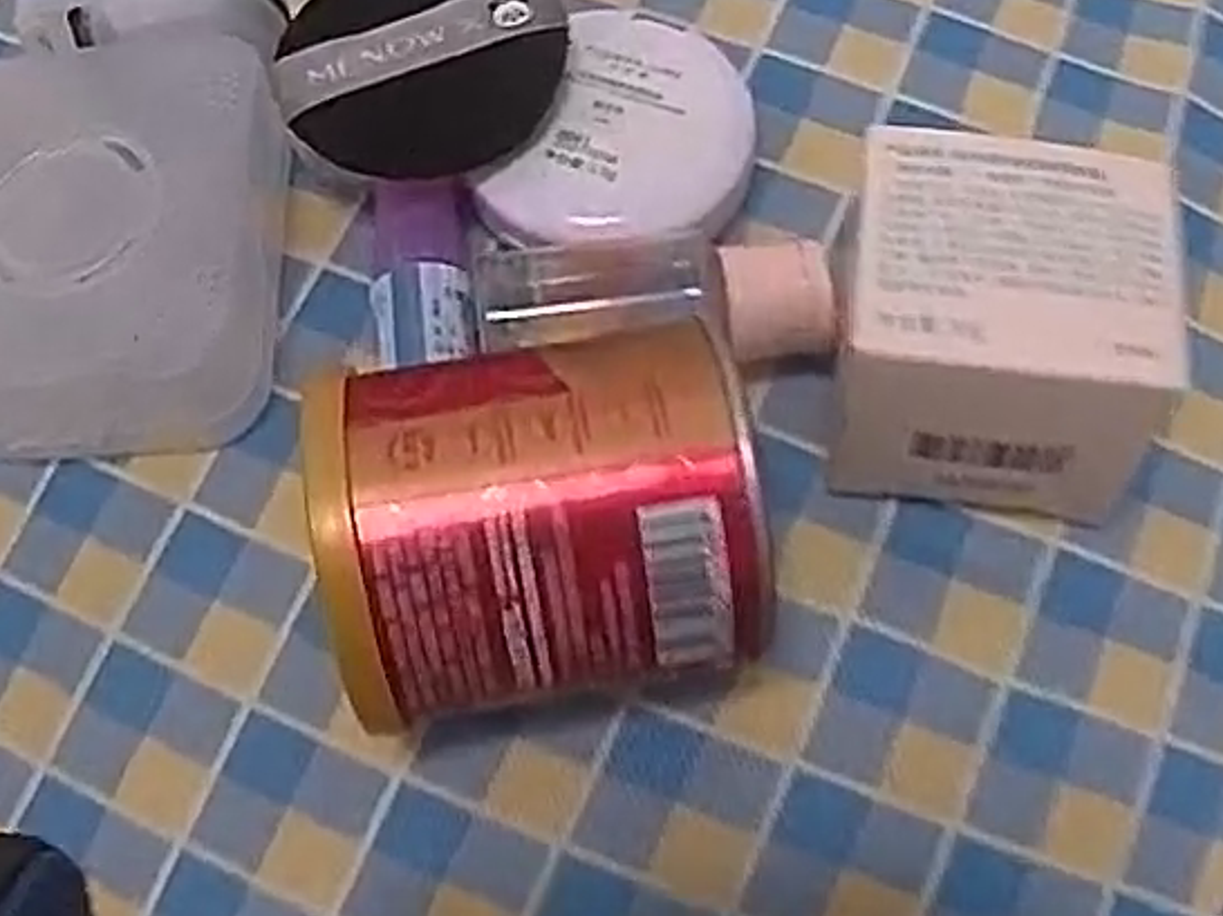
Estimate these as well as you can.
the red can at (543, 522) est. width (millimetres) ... 60
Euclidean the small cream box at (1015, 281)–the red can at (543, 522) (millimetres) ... 79
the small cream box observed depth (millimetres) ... 200
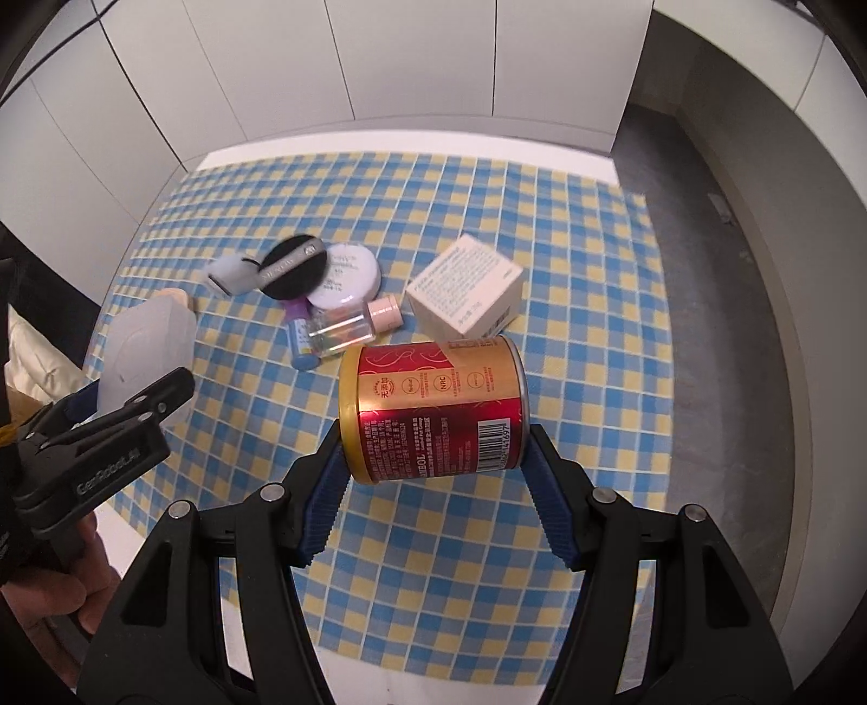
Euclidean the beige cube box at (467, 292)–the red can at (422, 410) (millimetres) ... 87
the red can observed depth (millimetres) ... 102
